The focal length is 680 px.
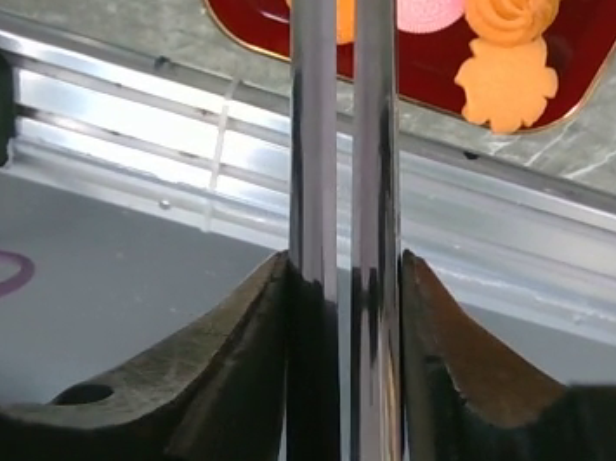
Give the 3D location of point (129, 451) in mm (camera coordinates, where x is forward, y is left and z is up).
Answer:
(54, 13, -17)

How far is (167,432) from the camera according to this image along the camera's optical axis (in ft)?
0.21

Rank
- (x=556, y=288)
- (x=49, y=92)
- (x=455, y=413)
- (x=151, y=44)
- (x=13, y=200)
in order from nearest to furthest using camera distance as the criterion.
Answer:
(x=455, y=413)
(x=151, y=44)
(x=49, y=92)
(x=556, y=288)
(x=13, y=200)

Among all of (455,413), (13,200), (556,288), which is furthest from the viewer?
(13,200)

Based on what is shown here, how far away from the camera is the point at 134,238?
1.316 feet

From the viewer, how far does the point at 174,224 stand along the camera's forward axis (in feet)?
1.27

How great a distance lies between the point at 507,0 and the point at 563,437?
0.24 m

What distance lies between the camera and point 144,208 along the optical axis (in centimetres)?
38.4

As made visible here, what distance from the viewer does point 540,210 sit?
0.34m

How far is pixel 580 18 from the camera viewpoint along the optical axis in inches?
10.34

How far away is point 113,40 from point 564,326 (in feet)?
0.95

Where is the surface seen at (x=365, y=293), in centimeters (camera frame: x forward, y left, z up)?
(12.5, -1.1, -1.1)

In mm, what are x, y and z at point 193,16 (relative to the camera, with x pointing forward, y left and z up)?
(303, 51, 95)

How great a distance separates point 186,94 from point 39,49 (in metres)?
0.07

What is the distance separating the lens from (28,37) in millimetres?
326

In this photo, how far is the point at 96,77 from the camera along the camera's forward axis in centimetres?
33.6

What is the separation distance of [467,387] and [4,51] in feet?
1.06

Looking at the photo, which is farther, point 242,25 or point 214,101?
point 214,101

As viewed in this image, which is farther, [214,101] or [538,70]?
[214,101]

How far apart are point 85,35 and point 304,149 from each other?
229 millimetres

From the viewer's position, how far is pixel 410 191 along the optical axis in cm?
34.6

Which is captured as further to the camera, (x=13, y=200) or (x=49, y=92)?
(x=13, y=200)

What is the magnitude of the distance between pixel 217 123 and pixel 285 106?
0.04 meters
